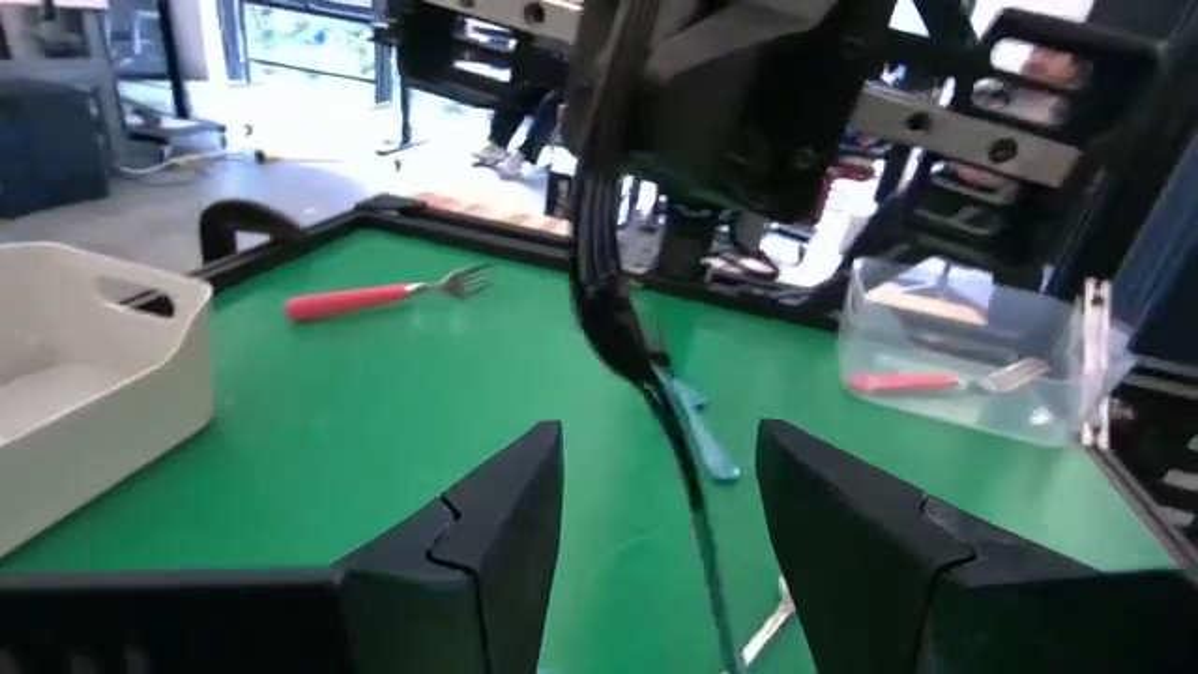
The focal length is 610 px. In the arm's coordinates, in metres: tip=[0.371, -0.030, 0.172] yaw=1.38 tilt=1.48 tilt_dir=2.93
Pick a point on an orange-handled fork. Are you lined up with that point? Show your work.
Orange-handled fork: at (309, 307)
Spot straight below the gripper: below the picture
Gap right in the picture ≈ -0.220 m
Gap up in the picture ≈ 0.352 m
Picture right, in the arm's axes = (cos(yaw), sin(yaw)) = (cos(1.38), sin(1.38)) = (0.190, 0.982)
Picture up, in the arm's axes = (-sin(yaw), cos(yaw)) = (-0.982, 0.190)
Move = gap right * picture right + gap up * picture up = -0.220 * (0.190, 0.982) + 0.352 * (-0.982, 0.190) = (-0.387, -0.149) m
Target = tip + move = (0.371, -0.030) + (-0.387, -0.149) = (-0.016, -0.179) m
Length of the move = sqrt((-0.387)^2 + (-0.149)^2) = 0.415 m
Lined up (within 0.02 m)? 0.415 >= 0.02, so no
